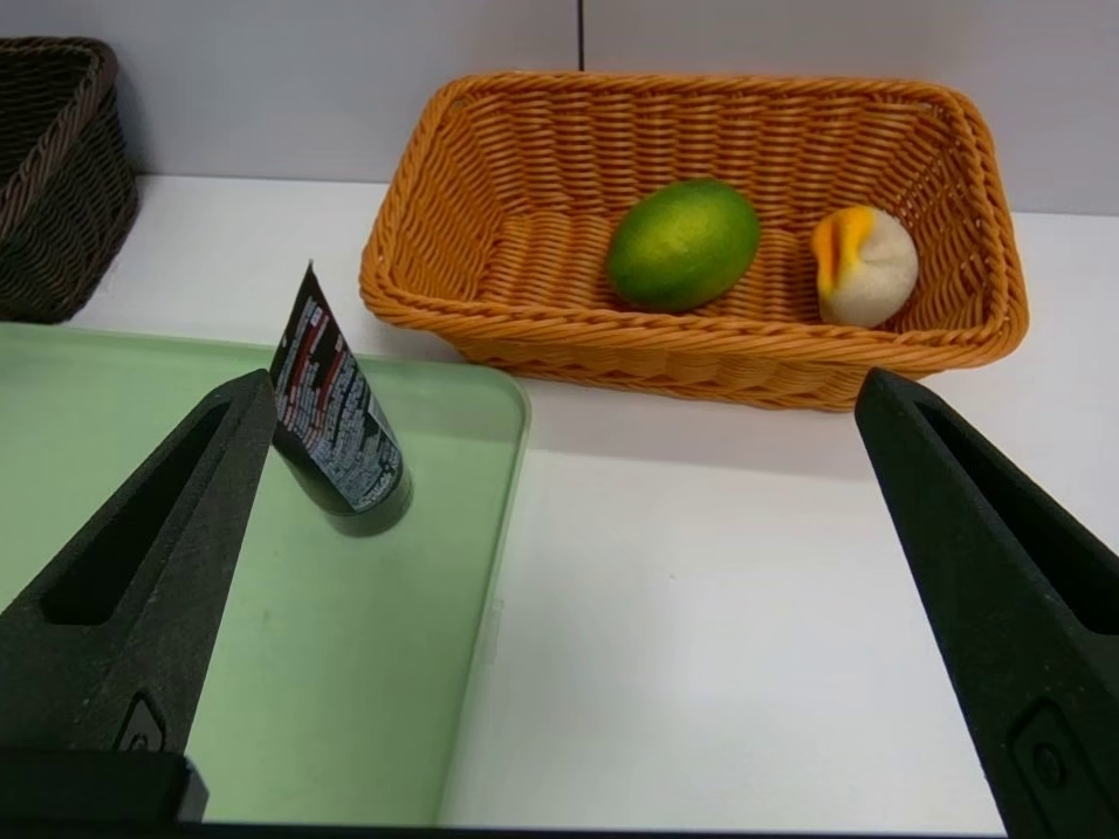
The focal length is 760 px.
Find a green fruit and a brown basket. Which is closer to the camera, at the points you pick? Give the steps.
Green fruit: at (686, 235), depth ~ 38.3 cm
Brown basket: at (541, 148), depth ~ 46.4 cm
Depths: 38.3 < 46.4
Closer to the camera: green fruit
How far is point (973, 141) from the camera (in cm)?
37.0
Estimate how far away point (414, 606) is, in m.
0.359
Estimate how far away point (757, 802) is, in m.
0.299
